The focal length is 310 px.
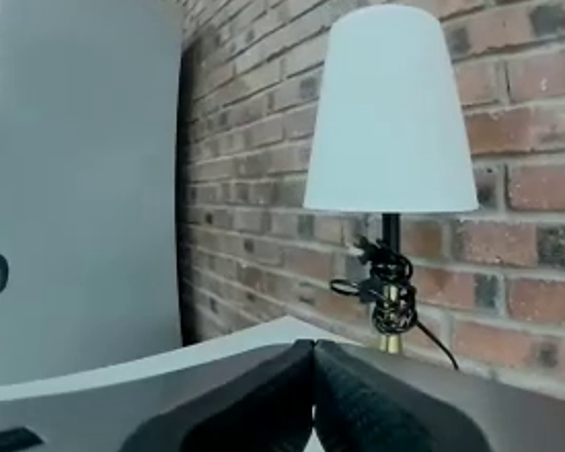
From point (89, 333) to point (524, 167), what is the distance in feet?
2.93

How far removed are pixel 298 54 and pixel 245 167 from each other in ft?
0.85

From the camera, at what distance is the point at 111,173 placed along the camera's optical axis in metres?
0.69

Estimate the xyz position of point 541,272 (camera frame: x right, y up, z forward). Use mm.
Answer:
(259, -54, 254)

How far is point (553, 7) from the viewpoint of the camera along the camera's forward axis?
20.1cm

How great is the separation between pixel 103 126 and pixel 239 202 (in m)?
0.38

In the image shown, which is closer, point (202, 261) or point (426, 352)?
point (426, 352)

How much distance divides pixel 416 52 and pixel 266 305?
538 millimetres

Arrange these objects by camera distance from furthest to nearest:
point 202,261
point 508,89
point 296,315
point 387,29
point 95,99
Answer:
point 202,261, point 95,99, point 296,315, point 508,89, point 387,29

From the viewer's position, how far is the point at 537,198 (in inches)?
9.90

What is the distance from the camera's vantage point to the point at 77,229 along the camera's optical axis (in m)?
0.66

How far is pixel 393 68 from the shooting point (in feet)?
0.68

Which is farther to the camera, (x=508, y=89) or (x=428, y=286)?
(x=428, y=286)

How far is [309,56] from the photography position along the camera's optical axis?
48.2 cm

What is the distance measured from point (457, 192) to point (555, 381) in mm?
250

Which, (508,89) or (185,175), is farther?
(185,175)

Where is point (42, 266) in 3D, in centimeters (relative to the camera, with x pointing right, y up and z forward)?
(-53.5, -10.0, 61.4)

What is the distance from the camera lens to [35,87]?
0.56 metres

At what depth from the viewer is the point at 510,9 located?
0.772 feet

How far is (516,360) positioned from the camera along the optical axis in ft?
0.91

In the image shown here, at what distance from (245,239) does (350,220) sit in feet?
0.95

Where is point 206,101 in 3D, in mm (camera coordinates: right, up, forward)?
(-211, 333, 793)

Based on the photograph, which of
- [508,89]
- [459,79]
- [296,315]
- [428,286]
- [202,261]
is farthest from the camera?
[202,261]
